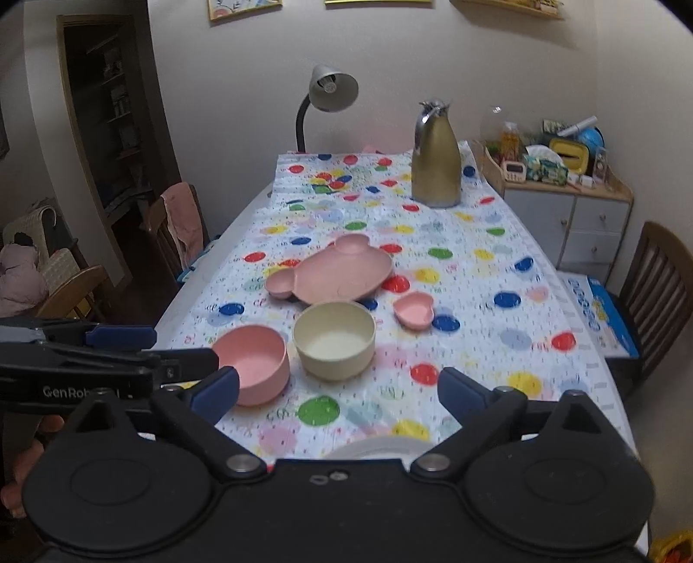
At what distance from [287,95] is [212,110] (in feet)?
1.054

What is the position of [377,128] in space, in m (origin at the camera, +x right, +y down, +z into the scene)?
(0.140, -0.622, 1.092)

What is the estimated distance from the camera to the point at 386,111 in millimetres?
1046

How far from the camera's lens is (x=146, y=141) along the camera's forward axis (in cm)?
223.4

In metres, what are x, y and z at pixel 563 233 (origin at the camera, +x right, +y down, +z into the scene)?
(0.784, -0.215, 0.922)

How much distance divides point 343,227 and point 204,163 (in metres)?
0.852

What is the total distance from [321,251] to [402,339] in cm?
25.2

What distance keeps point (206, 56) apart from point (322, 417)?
4.314 ft

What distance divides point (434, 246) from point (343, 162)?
531 millimetres

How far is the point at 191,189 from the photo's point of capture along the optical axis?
4.022 ft

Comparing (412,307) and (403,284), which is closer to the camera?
(412,307)

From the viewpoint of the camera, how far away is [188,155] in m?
1.201

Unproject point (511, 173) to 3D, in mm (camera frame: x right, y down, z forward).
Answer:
(538, -378, 859)

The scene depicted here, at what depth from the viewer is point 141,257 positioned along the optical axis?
2.343 m

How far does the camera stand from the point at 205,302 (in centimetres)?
58.3

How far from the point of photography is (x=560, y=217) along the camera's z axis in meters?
0.888

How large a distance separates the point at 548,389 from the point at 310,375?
1.090ft

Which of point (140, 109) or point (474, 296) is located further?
point (140, 109)

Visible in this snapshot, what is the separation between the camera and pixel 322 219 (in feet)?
2.626

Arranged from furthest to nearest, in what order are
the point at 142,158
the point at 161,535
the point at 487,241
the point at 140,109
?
the point at 142,158
the point at 140,109
the point at 487,241
the point at 161,535

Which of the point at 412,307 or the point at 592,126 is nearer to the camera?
the point at 412,307

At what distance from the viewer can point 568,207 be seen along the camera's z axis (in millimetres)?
862

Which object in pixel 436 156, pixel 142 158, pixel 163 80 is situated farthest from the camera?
pixel 142 158
